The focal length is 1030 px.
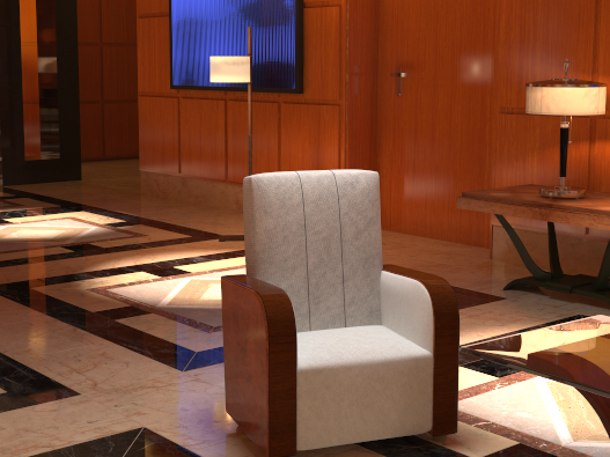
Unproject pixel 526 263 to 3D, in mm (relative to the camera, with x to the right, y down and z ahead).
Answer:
(1331, 208, 6175)

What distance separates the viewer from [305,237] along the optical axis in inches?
154

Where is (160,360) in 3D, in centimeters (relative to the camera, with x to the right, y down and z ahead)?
(-68, 62, 483)

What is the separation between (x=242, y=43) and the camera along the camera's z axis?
9.15 m

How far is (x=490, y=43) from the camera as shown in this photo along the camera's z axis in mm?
7522

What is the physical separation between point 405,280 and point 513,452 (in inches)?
28.7

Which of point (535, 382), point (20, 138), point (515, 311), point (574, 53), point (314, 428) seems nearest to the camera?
point (314, 428)

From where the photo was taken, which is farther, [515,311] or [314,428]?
[515,311]

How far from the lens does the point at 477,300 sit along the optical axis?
606 cm

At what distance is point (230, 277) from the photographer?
391cm

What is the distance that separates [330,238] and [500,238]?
3519mm

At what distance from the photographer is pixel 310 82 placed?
28.1 feet

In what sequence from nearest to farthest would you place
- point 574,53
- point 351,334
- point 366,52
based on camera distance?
point 351,334 < point 574,53 < point 366,52

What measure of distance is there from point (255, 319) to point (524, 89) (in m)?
3.90

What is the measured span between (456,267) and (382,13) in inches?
96.9

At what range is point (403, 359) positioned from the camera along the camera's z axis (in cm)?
365

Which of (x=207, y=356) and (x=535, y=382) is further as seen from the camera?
(x=207, y=356)

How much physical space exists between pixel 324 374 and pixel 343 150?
4.95 meters

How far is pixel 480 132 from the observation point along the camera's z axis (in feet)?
25.2

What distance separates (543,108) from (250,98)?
2734 mm

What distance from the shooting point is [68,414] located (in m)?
4.09

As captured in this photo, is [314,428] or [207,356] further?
[207,356]

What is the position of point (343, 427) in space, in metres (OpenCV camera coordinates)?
(0.13, 0.69, 3.59)
